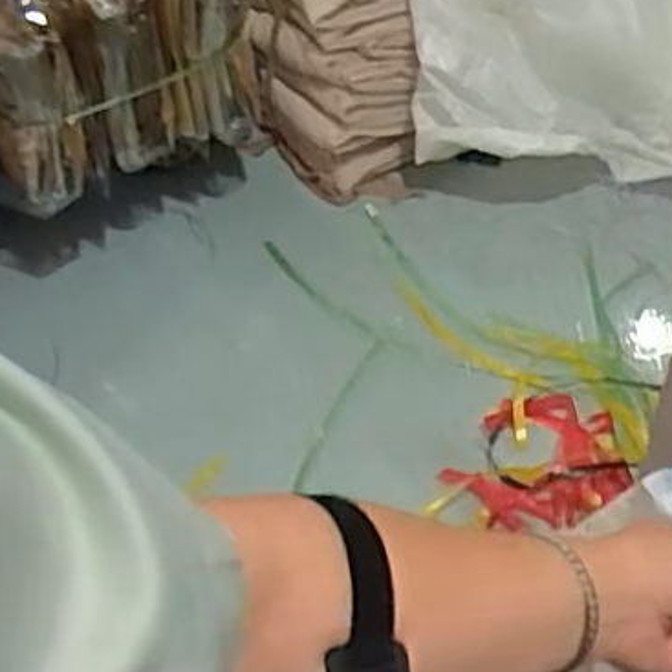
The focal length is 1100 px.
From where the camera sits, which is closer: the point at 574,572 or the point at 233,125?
the point at 574,572

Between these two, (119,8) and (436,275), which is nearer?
(119,8)

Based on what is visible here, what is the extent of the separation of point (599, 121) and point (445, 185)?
0.23m

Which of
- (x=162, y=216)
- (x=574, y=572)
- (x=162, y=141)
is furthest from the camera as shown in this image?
(x=162, y=216)

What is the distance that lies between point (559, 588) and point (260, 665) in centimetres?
15.1

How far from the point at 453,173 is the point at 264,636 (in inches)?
49.92

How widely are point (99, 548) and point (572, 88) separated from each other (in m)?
1.39

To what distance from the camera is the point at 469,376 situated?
1.39 m

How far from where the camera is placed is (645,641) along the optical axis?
0.53 meters

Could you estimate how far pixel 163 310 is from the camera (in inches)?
60.97

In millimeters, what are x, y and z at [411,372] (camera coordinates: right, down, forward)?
(96, 46, 1406)

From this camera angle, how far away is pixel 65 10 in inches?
51.27

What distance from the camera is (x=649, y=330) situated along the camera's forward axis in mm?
1428

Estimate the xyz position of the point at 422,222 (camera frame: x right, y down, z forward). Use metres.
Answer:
(0.125, -0.165, 1.587)

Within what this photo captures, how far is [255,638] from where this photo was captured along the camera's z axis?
39.6cm

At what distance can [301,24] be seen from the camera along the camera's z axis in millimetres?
1525

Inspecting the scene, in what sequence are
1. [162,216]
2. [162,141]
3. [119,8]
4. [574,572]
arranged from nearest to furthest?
1. [574,572]
2. [119,8]
3. [162,141]
4. [162,216]

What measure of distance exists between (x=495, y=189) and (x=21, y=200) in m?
0.67

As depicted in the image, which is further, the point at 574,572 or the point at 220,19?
the point at 220,19

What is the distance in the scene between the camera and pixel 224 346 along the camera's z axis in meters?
1.51

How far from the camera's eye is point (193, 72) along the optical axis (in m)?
1.41

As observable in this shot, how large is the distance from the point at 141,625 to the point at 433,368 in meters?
1.14

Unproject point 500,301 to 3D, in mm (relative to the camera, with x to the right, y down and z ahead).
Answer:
(220, -47, 1472)
